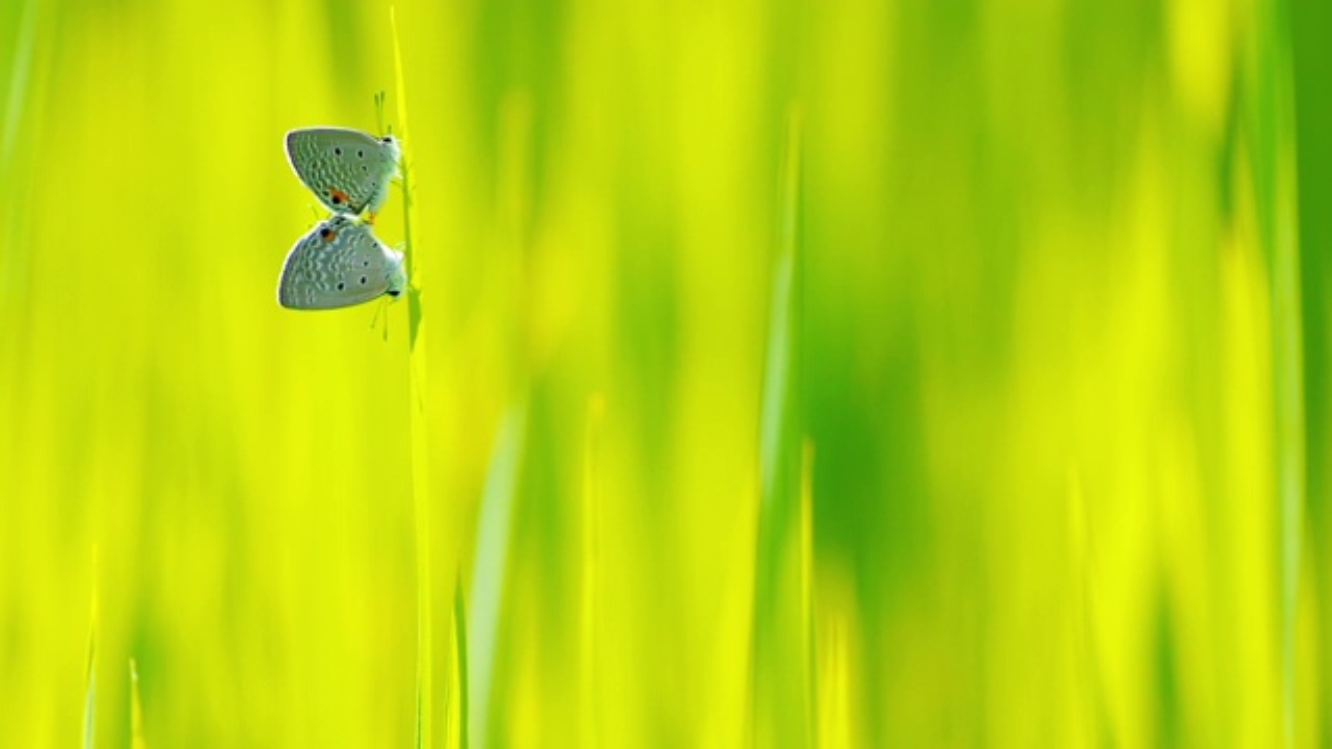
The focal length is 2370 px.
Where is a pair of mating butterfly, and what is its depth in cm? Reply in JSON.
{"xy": [342, 234], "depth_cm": 29.1}
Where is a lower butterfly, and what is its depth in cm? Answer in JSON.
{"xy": [340, 267], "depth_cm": 28.7}
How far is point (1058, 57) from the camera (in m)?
0.304
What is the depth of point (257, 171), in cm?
30.7
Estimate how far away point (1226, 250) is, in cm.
30.1
